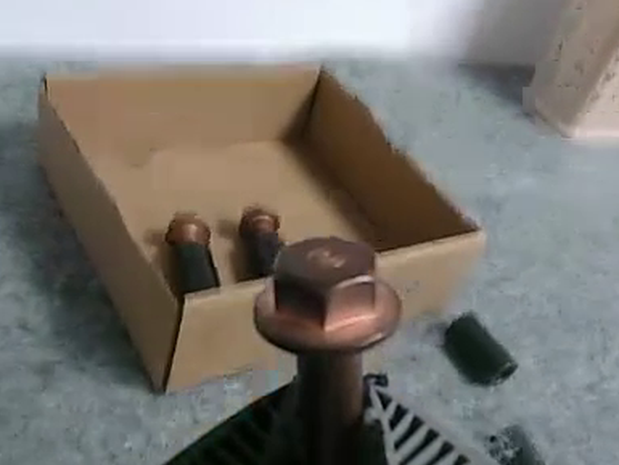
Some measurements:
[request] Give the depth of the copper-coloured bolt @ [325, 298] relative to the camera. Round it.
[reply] ~10 cm
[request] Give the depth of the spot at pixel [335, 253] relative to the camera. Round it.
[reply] ~10 cm
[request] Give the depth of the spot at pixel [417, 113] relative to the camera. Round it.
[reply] ~51 cm
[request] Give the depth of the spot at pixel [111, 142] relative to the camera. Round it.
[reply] ~37 cm
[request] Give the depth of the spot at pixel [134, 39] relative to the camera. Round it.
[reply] ~46 cm
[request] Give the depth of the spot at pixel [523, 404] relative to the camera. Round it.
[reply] ~32 cm
